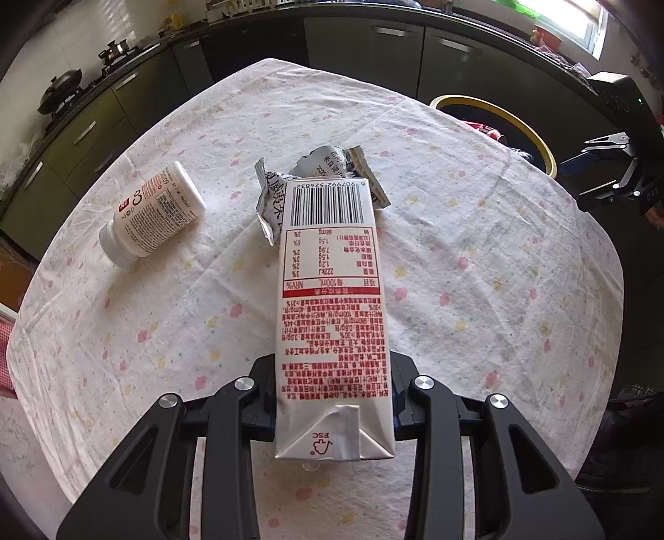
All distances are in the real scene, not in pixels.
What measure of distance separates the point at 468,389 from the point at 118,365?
230mm

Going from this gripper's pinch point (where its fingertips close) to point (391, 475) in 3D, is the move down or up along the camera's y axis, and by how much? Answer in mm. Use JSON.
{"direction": "down", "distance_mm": 70}

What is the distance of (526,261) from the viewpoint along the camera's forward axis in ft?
0.476

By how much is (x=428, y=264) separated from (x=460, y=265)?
0.022m

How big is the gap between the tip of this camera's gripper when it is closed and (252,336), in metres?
0.043

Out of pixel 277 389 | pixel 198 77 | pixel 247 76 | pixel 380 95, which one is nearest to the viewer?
pixel 277 389

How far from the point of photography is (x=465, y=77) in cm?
48.0

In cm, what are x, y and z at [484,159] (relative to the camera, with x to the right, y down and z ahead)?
(14.7, -10.7, 19.1)

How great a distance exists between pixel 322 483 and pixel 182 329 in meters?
0.122

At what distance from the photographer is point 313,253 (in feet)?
0.294

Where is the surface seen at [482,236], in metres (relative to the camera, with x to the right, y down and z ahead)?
(0.107, -0.026, 0.155)

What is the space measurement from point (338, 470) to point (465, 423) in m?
0.077

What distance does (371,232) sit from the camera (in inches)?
3.65

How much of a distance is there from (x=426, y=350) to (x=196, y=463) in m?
0.147

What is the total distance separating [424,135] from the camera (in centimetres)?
20.6

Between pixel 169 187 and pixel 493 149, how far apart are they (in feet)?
0.939

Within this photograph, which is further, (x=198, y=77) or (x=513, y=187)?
(x=198, y=77)

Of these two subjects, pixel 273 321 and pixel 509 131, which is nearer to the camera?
pixel 273 321

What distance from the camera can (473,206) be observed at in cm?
16.7

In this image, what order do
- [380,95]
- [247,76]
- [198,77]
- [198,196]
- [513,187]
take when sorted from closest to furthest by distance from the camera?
1. [198,196]
2. [513,187]
3. [380,95]
4. [247,76]
5. [198,77]

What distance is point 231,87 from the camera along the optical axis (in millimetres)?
256

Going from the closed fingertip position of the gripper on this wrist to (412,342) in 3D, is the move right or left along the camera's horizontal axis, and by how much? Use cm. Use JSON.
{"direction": "right", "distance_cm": 4.5}

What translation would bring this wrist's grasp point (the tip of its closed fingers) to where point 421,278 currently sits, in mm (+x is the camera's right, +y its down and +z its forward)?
(55, -32, 15)

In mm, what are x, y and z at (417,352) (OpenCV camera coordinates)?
(48, 42, 127)

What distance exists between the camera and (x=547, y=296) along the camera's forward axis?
5.21 inches

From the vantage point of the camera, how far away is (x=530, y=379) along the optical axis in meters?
0.112

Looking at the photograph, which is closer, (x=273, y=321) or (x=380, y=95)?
(x=273, y=321)
